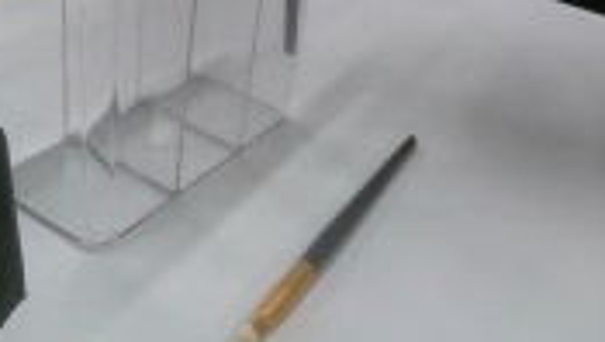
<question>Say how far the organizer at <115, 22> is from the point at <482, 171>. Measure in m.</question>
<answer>approx. 0.188 m</answer>
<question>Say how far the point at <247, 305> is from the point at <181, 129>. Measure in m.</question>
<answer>approx. 0.067 m</answer>
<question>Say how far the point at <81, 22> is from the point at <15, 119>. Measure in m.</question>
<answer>approx. 0.056 m</answer>
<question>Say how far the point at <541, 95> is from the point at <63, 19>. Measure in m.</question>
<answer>approx. 0.276 m</answer>
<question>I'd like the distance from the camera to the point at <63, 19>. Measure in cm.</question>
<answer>approx. 21.4 cm</answer>
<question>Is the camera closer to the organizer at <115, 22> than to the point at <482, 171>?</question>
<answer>yes</answer>
